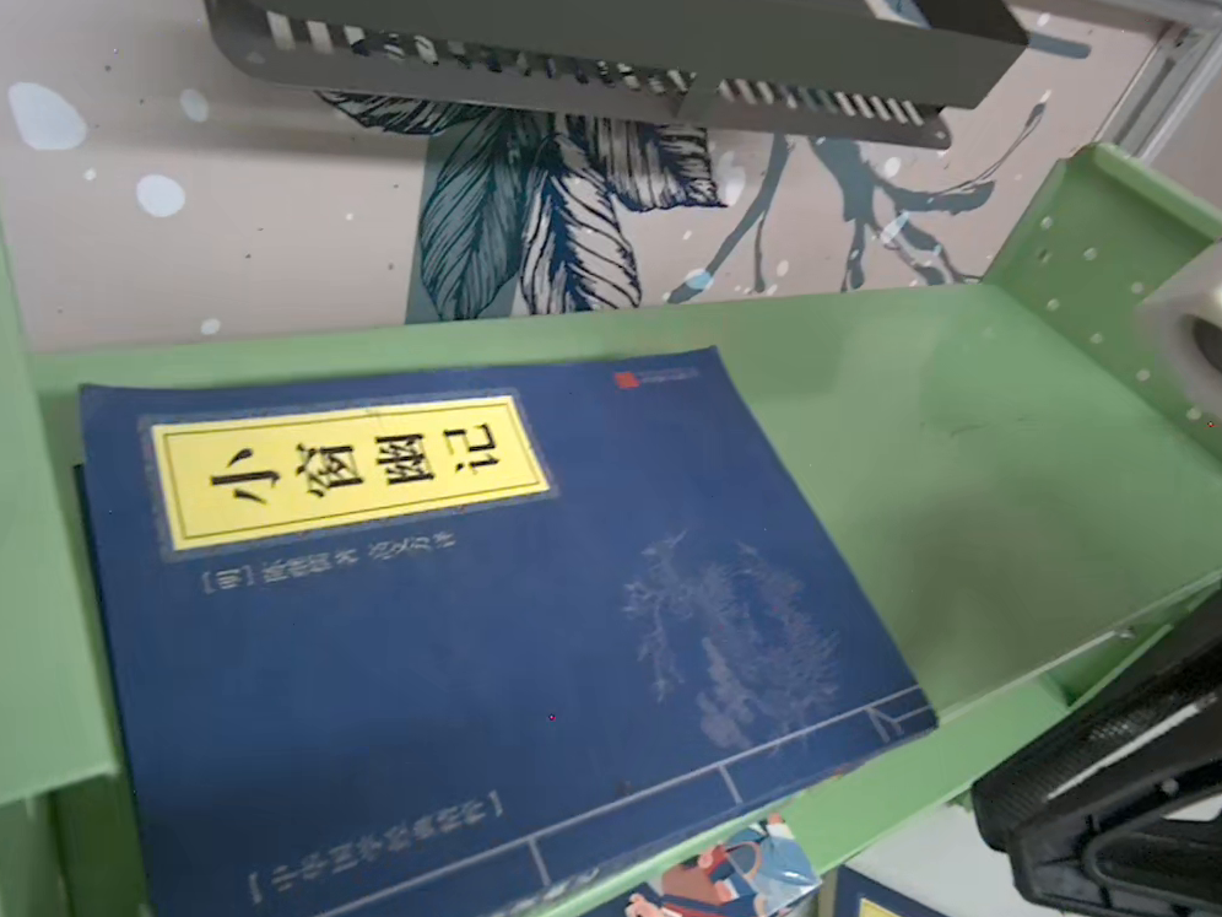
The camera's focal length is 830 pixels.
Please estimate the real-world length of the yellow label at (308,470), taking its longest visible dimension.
about 9.1 centimeters
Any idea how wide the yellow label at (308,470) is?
about 2.9 centimeters
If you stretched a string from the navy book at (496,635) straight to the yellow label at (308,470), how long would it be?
about 5.8 centimeters
